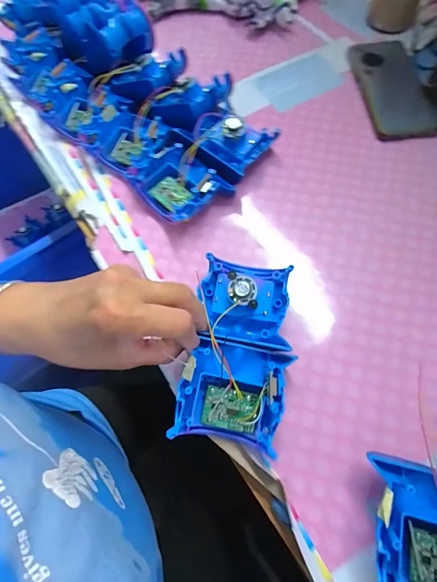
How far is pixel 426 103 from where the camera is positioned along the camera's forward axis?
0.401 metres

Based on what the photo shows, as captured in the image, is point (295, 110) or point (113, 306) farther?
point (295, 110)

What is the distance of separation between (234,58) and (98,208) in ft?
0.995

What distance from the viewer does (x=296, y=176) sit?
374 mm

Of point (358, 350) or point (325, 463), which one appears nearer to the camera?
point (325, 463)

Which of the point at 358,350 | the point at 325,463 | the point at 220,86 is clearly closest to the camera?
the point at 325,463

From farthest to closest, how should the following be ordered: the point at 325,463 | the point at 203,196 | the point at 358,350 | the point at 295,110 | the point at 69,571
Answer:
the point at 295,110 > the point at 203,196 > the point at 358,350 > the point at 325,463 > the point at 69,571

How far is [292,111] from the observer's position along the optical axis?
0.413 metres

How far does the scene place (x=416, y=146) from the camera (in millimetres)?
379

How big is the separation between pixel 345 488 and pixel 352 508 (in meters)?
0.014

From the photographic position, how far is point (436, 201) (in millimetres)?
351

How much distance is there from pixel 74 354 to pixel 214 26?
1.721ft

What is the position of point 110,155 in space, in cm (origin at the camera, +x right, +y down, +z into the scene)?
(-12.6, -15.8, 38.3)

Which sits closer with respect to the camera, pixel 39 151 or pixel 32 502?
pixel 32 502

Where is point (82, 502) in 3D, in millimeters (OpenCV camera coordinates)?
(-100, 157, 241)

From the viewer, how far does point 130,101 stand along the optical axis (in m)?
0.388

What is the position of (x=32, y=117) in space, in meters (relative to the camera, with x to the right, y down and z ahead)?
(-0.253, -0.236, 0.448)

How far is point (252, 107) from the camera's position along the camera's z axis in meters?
0.417

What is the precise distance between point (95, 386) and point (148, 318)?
1.122 ft

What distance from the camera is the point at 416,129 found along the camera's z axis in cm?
38.5

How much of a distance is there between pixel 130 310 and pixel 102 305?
17 mm

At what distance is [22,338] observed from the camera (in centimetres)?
24.4

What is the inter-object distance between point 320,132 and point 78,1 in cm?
34.6
